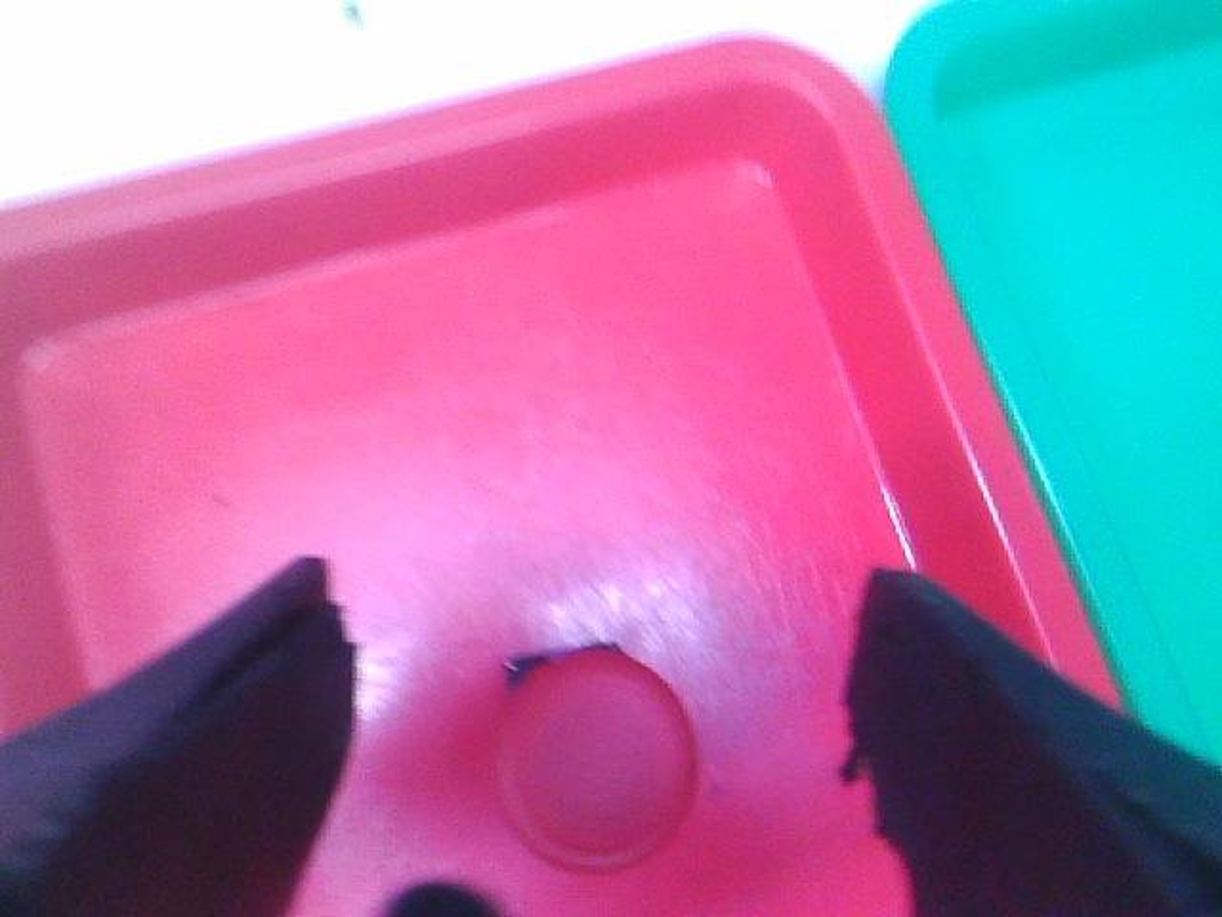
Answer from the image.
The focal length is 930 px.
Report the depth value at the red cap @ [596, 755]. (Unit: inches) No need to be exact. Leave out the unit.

7

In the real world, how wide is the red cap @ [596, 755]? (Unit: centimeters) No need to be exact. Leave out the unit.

4

